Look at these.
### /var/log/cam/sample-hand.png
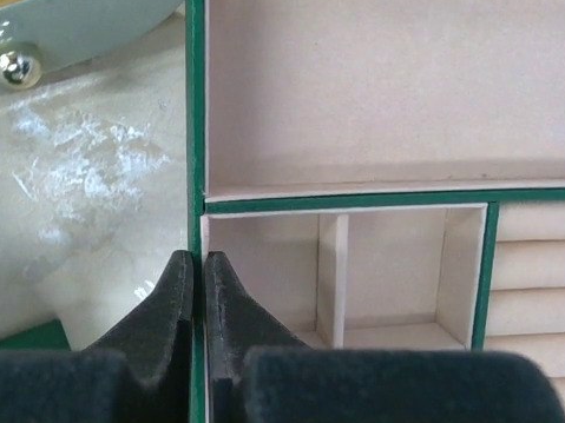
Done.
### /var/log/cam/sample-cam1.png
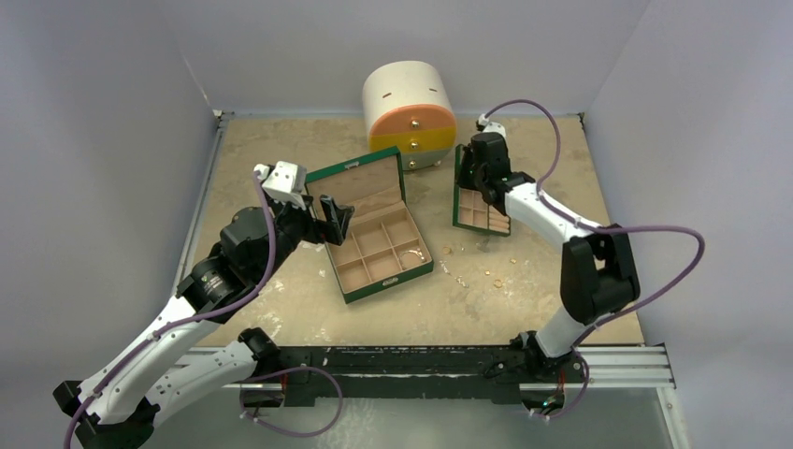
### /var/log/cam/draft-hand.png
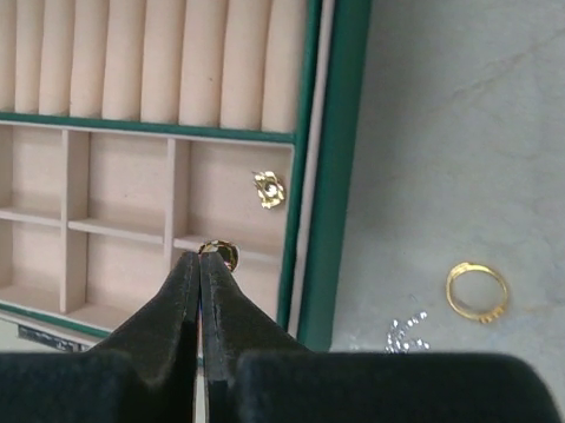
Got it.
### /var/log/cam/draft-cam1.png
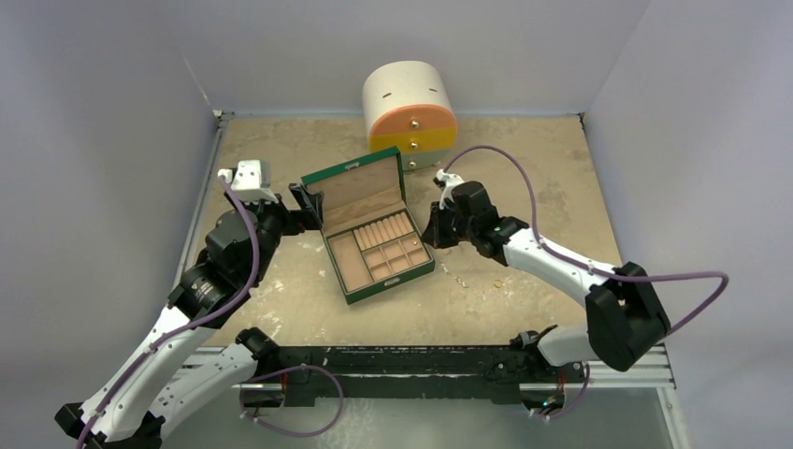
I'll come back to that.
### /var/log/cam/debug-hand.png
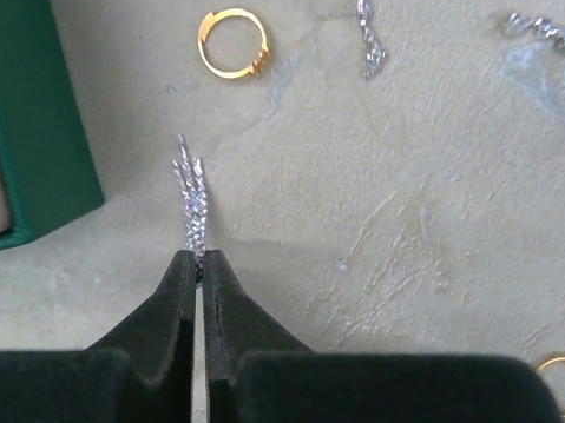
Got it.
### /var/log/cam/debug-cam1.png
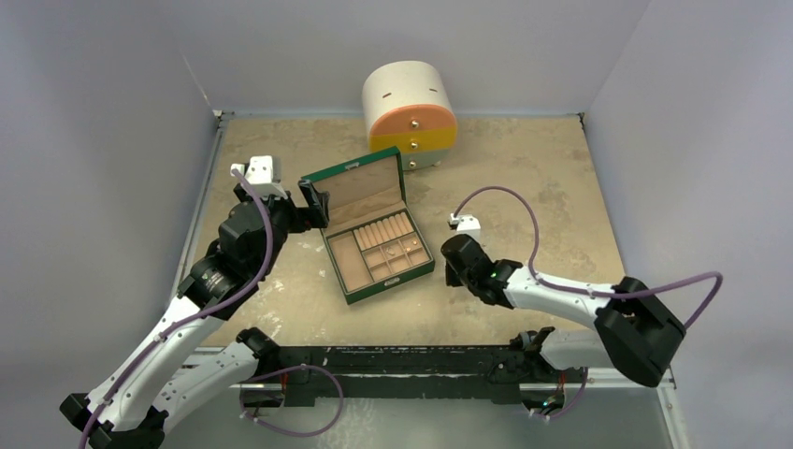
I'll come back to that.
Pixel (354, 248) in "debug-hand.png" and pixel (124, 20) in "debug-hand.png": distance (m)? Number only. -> 0.104
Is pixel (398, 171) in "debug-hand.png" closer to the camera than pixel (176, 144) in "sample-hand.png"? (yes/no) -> Yes
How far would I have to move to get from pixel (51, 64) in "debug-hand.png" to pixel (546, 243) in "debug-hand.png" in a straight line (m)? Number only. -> 0.164
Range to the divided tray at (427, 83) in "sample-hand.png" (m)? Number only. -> 0.160
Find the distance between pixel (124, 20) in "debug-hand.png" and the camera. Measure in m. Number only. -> 0.157
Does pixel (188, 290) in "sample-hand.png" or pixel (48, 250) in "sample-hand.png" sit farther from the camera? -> pixel (48, 250) in "sample-hand.png"
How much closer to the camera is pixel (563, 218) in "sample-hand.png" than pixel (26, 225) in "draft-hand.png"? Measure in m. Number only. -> 0.055
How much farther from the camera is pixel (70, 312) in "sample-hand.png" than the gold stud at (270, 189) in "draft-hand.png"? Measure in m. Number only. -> 0.094
